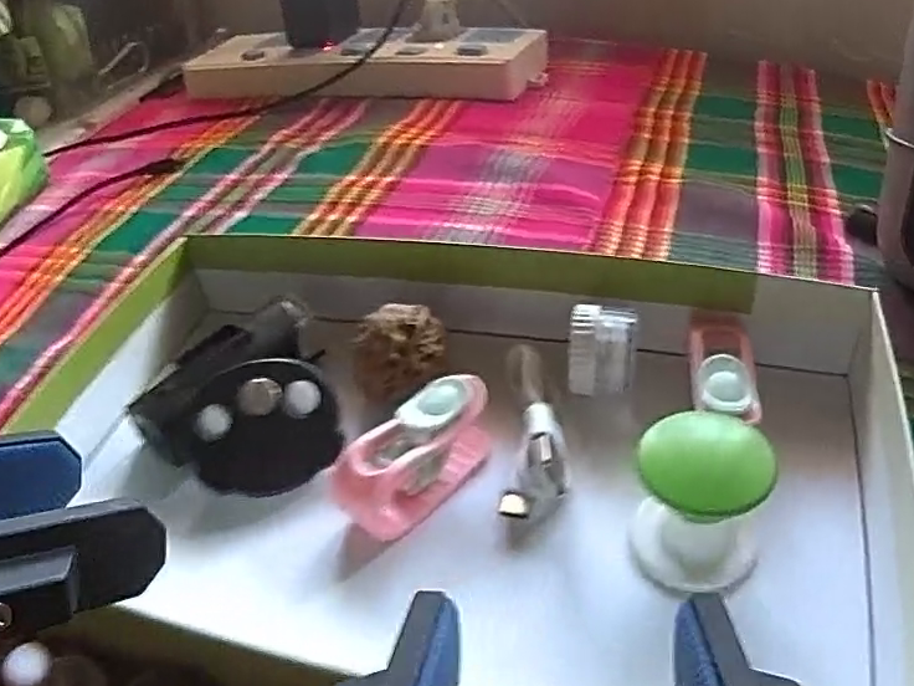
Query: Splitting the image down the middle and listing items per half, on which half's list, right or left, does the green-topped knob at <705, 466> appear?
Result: right
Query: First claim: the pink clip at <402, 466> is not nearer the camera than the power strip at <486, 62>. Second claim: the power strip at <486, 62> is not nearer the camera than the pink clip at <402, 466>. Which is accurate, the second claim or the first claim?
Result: the second claim
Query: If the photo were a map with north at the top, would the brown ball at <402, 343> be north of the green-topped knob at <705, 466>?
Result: yes
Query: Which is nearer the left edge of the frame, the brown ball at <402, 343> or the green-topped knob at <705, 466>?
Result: the brown ball
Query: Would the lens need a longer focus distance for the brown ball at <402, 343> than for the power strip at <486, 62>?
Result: no
